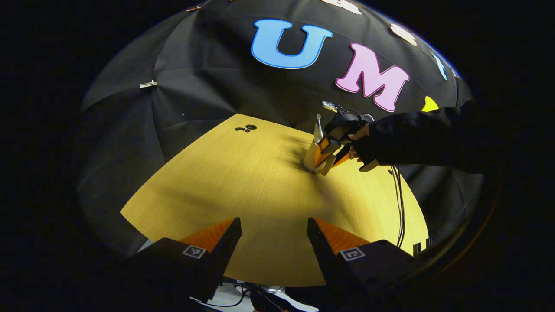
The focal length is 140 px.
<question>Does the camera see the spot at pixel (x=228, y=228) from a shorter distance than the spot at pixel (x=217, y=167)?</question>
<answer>yep</answer>
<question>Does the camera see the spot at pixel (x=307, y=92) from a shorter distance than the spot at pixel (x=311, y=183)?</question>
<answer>nope</answer>
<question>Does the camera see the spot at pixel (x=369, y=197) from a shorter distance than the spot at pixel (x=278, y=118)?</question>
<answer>yep</answer>
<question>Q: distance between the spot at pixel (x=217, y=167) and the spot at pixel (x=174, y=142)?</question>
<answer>0.448 metres</answer>
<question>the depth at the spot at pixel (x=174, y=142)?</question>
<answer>0.583 metres</answer>
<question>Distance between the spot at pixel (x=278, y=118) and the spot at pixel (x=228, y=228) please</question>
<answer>0.672 metres</answer>
